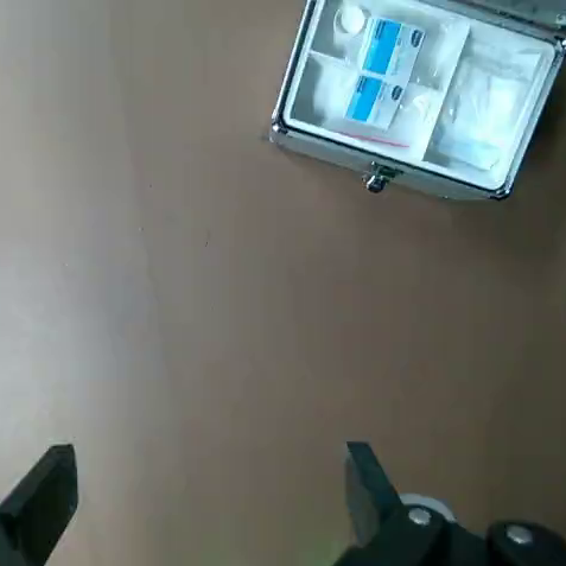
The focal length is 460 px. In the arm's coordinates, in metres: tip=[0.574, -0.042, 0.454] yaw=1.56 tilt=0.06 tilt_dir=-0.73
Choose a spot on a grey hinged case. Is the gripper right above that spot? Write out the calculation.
Grey hinged case: pixel (453, 141)
Spot straight below the gripper: (247, 274)
Gap right in the picture ≈ 0.218 m
Gap up in the picture ≈ 0.150 m
Picture right, in the arm's axes = (cos(yaw), sin(yaw)) = (cos(1.56), sin(1.56)) = (0.011, 1.000)
Picture up, in the arm's axes = (-sin(yaw), cos(yaw)) = (-1.000, 0.011)
Move = gap right * picture right + gap up * picture up = 0.218 * (0.011, 1.000) + 0.150 * (-1.000, 0.011) = (-0.148, 0.220) m
Target = tip + move = (0.574, -0.042) + (-0.148, 0.220) = (0.426, 0.178) m
Length of the move = sqrt((-0.148)^2 + 0.220^2) = 0.265 m
Lined up (within 0.02 m)? 0.265 >= 0.02, so no
